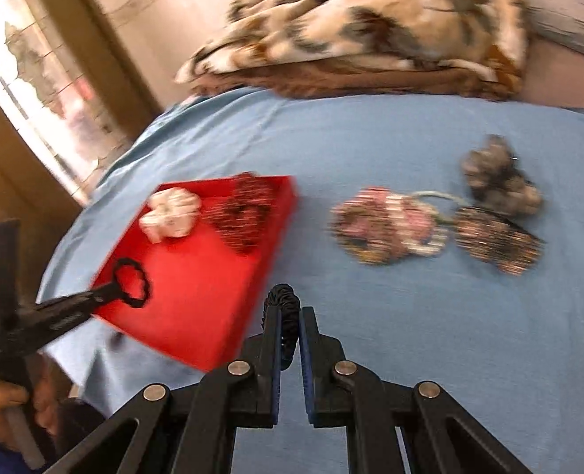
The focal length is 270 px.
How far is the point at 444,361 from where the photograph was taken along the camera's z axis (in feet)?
0.571

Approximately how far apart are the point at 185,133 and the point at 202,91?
0.218 meters

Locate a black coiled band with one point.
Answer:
(286,318)

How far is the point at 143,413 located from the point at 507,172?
0.343 meters

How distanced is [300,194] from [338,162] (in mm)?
77

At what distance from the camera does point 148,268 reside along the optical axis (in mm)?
332

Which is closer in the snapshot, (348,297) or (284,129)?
(348,297)

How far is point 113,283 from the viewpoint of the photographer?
9.41 inches

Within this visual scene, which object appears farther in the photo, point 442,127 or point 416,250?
point 442,127

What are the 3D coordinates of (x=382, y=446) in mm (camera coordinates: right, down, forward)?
(20, 45, 43)

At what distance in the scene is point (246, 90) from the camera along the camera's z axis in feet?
1.929

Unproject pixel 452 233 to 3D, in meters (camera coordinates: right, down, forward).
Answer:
(0.165, -0.005, 0.246)

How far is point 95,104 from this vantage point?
0.816 metres

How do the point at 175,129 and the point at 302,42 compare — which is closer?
the point at 302,42

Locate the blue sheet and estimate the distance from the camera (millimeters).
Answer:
[423,336], 194 millimeters

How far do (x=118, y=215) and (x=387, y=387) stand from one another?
563mm

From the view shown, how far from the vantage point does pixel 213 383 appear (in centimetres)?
6.5

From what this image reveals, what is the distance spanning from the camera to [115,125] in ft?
3.047

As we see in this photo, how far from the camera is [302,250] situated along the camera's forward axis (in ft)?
0.951
